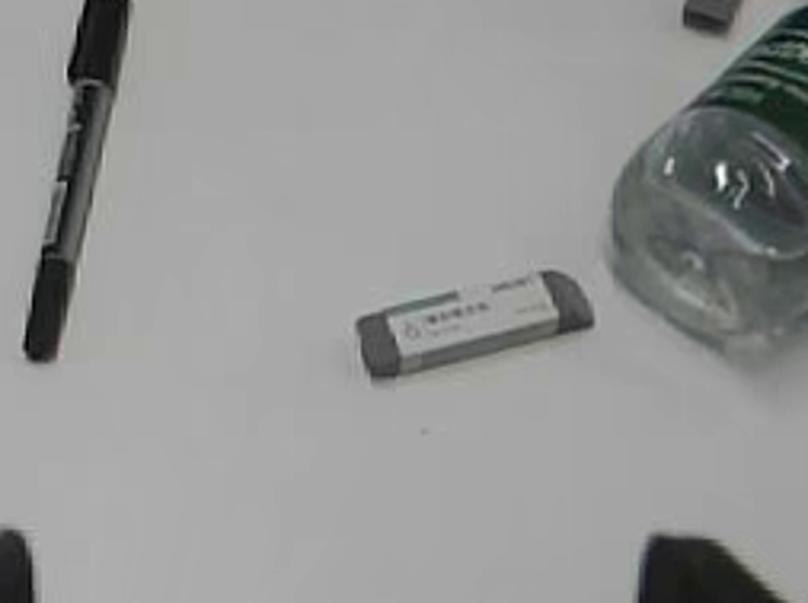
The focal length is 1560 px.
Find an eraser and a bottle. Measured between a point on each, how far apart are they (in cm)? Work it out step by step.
Eraser: at (467, 323), depth: about 41.5 cm
Bottle: at (745, 202), depth: about 38.8 cm
Gap in the image plane: about 7.3 cm
Depth gap = 41.5 - 38.8 = 2.7 cm
Distance = sqrt(gap in the image plane^2 + depth gap^2) = sqrt(7.3^2 + 2.7^2) = 7.8 cm
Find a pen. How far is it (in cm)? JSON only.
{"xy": [106, 11], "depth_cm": 47.5}
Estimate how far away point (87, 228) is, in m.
0.437
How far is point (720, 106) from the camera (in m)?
0.395
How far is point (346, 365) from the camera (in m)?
0.413
